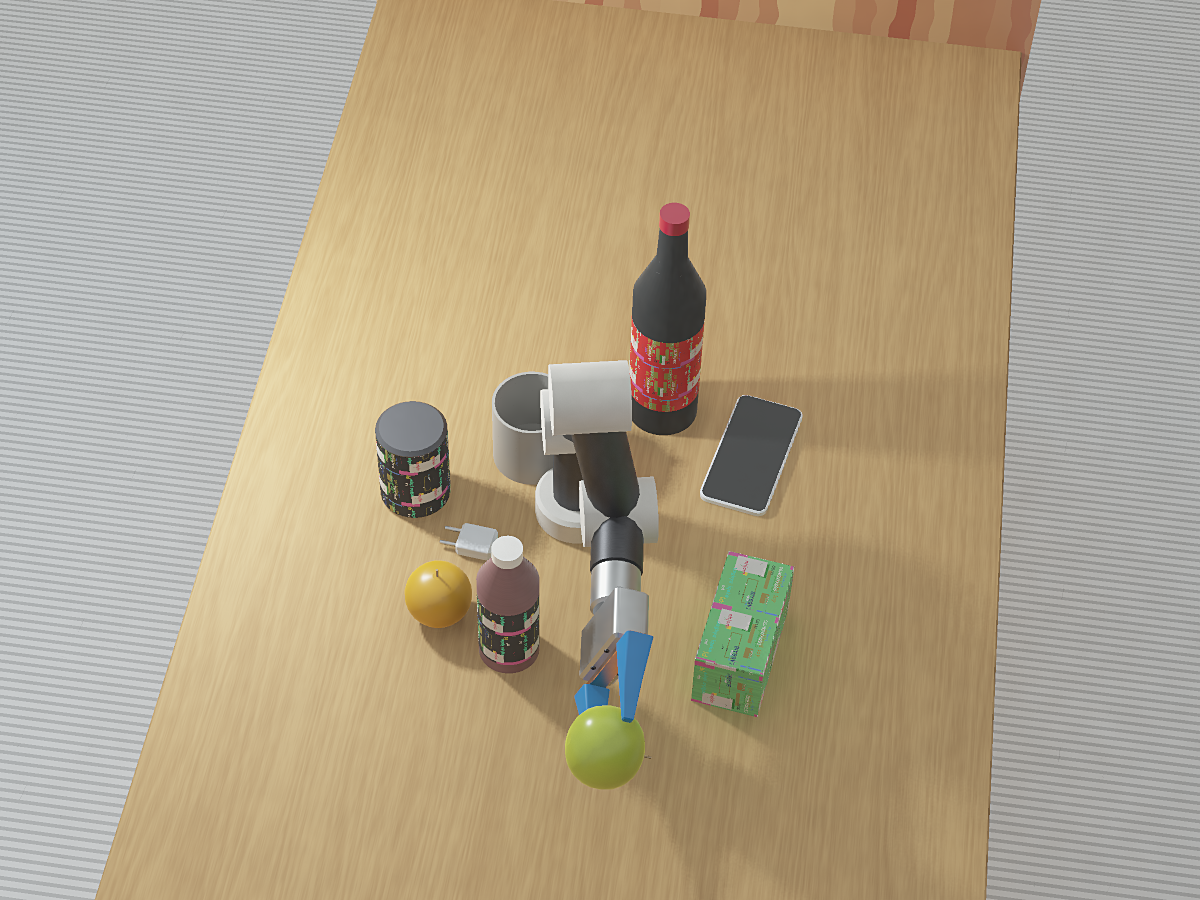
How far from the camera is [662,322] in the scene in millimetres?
2346

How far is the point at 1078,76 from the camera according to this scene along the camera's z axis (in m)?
3.891

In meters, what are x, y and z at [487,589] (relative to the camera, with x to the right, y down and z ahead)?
(-0.108, 0.134, 2.199)

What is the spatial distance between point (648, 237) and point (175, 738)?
83.2 cm

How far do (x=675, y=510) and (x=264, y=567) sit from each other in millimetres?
433

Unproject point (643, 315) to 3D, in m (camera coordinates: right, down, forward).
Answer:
(0.045, -0.138, 2.353)

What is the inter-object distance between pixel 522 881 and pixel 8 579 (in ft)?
4.289

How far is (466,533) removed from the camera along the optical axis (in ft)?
7.803

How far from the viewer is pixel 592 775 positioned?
2.068 metres

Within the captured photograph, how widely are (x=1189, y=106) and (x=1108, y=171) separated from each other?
0.735ft

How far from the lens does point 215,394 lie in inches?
134.25

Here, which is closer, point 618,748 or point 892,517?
point 618,748

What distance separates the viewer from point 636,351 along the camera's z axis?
94.74 inches

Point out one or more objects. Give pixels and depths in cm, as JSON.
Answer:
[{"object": "box", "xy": [742, 634], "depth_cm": 223.3}]

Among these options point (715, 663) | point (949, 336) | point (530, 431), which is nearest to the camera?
point (715, 663)

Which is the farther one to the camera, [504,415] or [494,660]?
[504,415]

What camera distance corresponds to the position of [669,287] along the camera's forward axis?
2.325 m

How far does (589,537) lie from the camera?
222.8 centimetres
